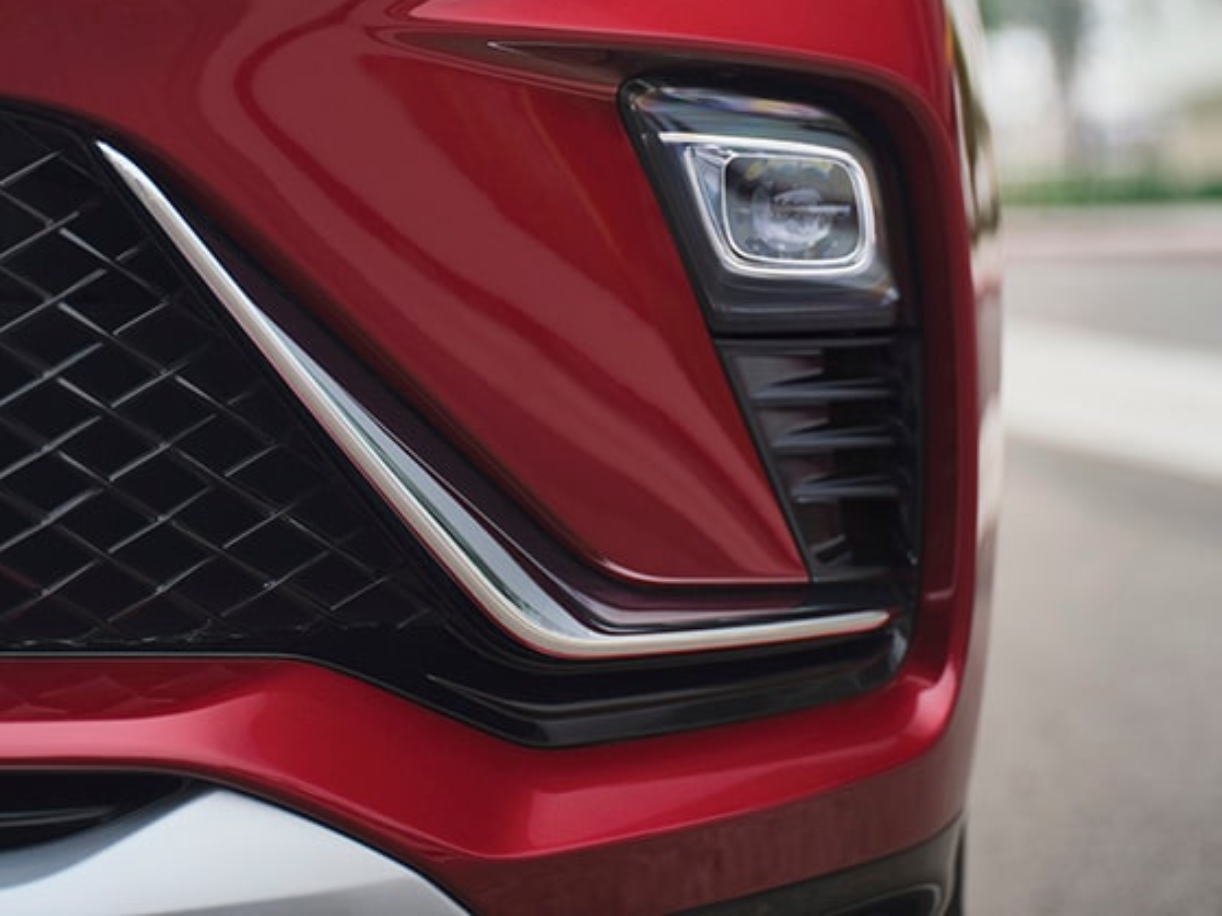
<question>Judging true size rather than image size, which is larger, the fog light housing at (x=768, y=208) or the black fog light bezel?
Options: the black fog light bezel | the fog light housing</question>
<answer>the black fog light bezel</answer>
<question>The fog light housing at (x=768, y=208) and the chrome trim strip at (x=440, y=503): distance?
Options: 0.26 metres | 0.14 metres</question>
<answer>0.26 metres</answer>
